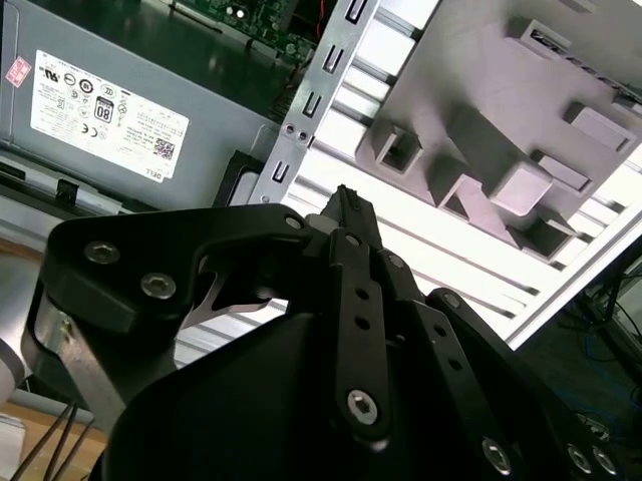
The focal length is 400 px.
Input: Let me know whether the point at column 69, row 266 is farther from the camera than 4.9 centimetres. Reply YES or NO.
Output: YES
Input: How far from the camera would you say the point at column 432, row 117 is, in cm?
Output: 34.5 centimetres
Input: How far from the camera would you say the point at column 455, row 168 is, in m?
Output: 0.344 metres
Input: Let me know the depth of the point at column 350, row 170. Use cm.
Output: 38.1 centimetres
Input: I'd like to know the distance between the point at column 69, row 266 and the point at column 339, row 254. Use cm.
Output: 6.3 centimetres
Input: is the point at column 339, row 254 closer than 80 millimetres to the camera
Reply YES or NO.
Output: NO
